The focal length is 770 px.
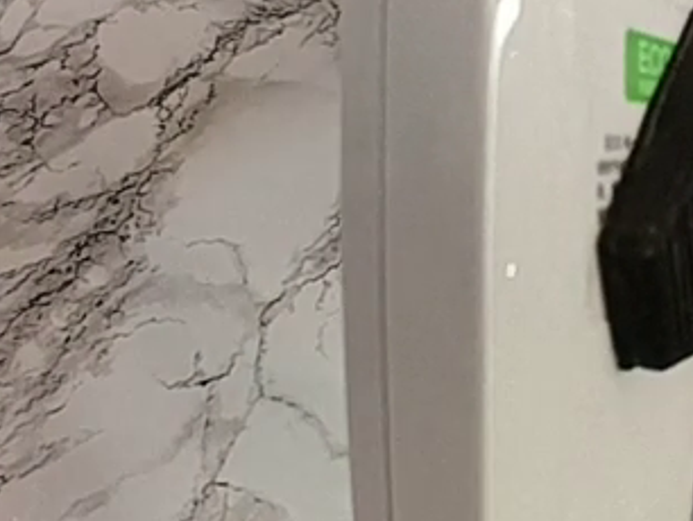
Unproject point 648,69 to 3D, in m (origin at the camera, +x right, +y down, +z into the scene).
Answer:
(0.028, -0.018, 0.066)

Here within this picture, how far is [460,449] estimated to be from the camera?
0.056 meters

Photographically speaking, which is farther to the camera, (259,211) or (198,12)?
(198,12)

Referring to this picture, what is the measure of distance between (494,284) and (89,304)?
25.0cm

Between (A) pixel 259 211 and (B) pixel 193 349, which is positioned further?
(A) pixel 259 211

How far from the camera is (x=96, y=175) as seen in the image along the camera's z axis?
0.303 m

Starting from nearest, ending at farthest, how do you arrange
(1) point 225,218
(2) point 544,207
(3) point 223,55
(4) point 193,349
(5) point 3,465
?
(2) point 544,207 < (5) point 3,465 < (4) point 193,349 < (1) point 225,218 < (3) point 223,55

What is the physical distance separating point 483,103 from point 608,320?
2.6 cm

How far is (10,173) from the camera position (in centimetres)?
28.6

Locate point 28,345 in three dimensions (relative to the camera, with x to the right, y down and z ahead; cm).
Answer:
(-11.6, 3.0, 26.1)

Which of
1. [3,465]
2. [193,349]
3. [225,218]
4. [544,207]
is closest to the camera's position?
[544,207]

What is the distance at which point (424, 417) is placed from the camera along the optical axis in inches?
2.24

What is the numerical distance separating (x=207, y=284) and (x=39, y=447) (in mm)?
94

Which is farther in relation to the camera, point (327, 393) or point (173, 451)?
point (327, 393)

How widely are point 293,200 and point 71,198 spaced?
10.0 centimetres

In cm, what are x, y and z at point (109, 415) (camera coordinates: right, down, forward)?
(-8.6, 5.4, 26.4)

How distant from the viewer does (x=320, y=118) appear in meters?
0.373

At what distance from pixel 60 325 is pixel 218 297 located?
6.6cm

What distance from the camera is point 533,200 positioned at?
0.182 feet

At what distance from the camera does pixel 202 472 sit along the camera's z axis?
0.269 metres

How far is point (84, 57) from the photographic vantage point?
326mm

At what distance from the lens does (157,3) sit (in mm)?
358
